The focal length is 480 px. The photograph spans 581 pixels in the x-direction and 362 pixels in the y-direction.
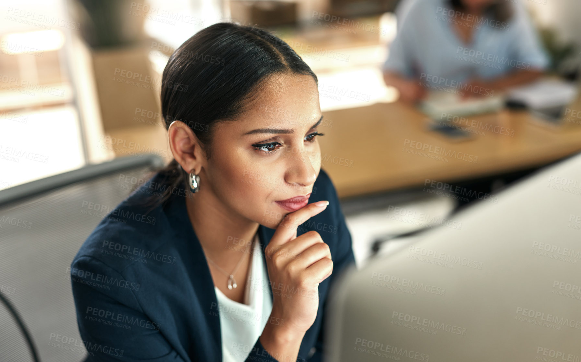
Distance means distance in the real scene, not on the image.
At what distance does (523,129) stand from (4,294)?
6.03ft

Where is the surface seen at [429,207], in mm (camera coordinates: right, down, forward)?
(871, 165, 3027)

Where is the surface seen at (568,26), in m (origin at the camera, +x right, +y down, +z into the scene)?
(2.14, -1.19, 3.72)

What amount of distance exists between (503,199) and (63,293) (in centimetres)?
99

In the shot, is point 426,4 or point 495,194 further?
point 426,4

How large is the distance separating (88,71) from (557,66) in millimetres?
3325

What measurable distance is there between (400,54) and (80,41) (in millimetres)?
3048

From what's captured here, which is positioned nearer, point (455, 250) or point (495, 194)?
point (455, 250)

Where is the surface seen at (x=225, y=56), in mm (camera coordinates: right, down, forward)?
(-82, -157, 607)

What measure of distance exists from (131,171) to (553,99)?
1.78m

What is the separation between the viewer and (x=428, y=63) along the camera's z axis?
2328 mm

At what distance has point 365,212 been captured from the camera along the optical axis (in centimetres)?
283

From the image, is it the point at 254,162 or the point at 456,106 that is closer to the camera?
the point at 254,162

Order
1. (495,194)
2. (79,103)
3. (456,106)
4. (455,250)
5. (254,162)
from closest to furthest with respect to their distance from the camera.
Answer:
(455,250)
(495,194)
(254,162)
(456,106)
(79,103)

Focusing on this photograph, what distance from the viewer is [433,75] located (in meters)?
2.34

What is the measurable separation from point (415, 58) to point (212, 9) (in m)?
3.52

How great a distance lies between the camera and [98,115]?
8.86ft

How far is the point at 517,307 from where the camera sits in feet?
0.68

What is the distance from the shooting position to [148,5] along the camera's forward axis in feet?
14.5

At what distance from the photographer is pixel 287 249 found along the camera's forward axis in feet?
2.04

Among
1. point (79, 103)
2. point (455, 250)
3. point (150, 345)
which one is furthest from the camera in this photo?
point (79, 103)

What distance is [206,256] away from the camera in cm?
89

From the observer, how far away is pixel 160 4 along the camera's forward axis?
514 cm
